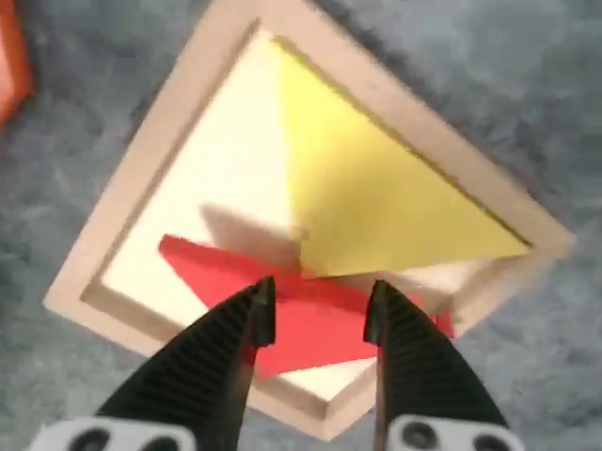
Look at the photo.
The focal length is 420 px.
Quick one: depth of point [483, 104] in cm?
11.4 centimetres

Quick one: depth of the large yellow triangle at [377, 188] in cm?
11.8 centimetres

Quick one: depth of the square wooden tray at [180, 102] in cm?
10.7 centimetres

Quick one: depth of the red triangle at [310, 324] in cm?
14.2 centimetres

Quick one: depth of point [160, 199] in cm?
12.9 centimetres

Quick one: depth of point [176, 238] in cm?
13.2 centimetres

